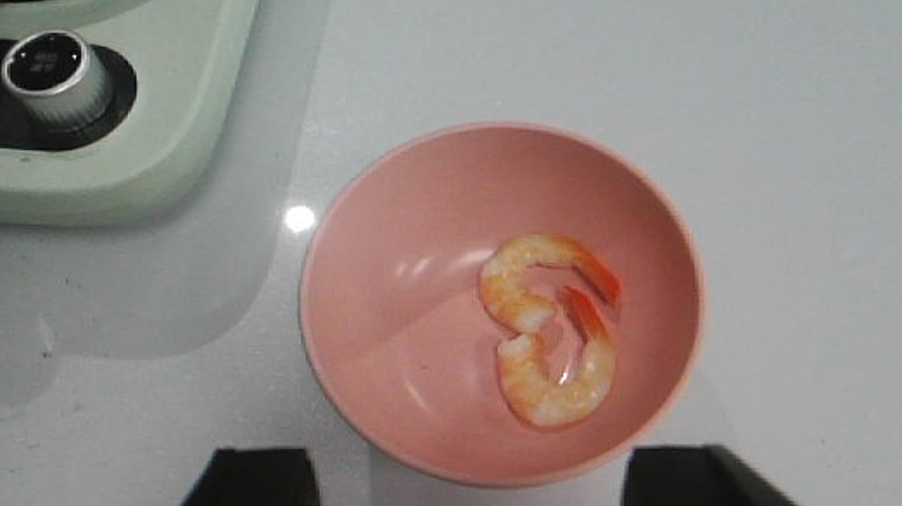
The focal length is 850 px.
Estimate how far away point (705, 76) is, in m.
0.395
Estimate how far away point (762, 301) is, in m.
0.343
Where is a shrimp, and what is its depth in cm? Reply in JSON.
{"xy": [546, 404], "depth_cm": 31.2}
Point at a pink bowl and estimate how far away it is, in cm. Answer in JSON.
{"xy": [400, 335], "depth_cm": 32.9}
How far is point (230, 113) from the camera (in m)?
0.394
